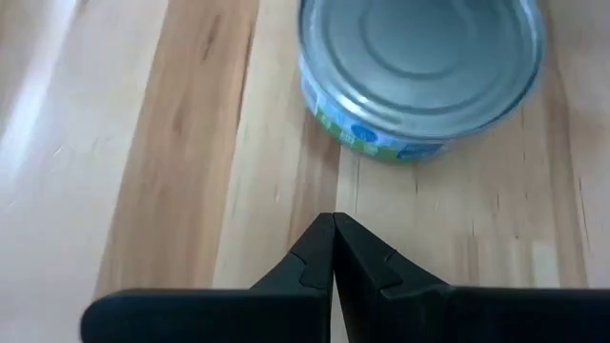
The real-world distance between point (100, 109) and point (19, 97) is approximately 4 centimetres.
The distance between the lens and point (100, 109) is 13 centimetres.
Measured point to point, point (30, 298) and point (515, 92) are 18 centimetres apart.
The camera depth at point (219, 219) is 12 centimetres.
In camera coordinates, point (586, 66) has a depth of 14 centimetres.
